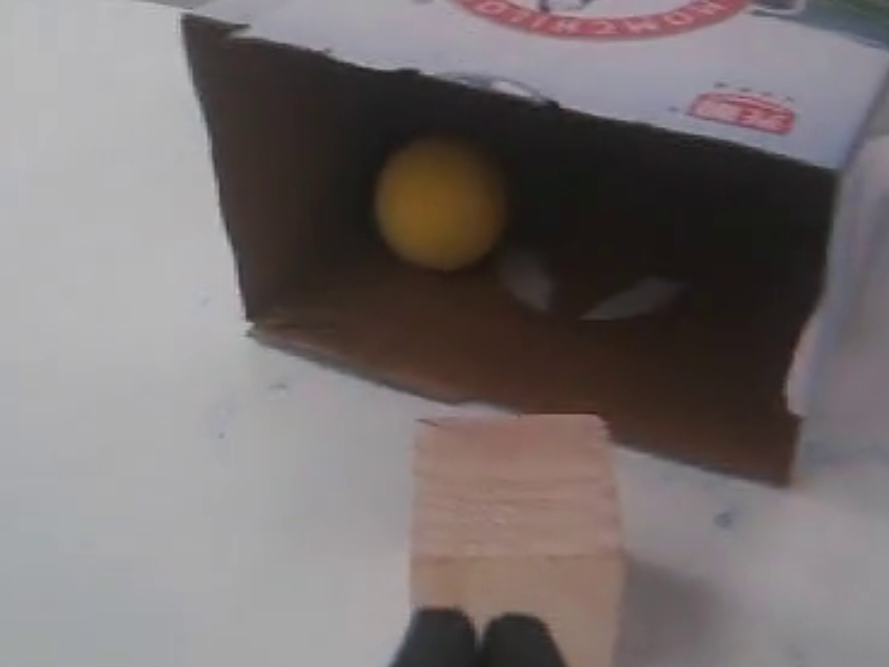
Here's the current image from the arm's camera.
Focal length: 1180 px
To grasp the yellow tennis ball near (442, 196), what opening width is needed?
5.7 centimeters
